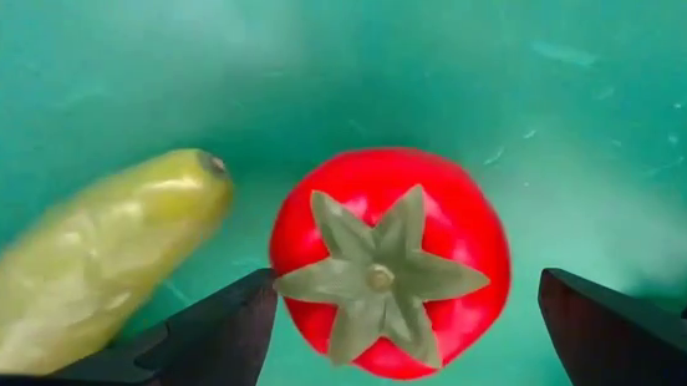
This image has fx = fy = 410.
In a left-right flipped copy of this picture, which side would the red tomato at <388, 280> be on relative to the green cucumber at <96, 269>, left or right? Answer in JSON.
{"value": "left"}
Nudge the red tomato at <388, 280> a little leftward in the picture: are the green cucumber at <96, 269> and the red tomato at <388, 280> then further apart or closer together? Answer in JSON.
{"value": "closer together"}
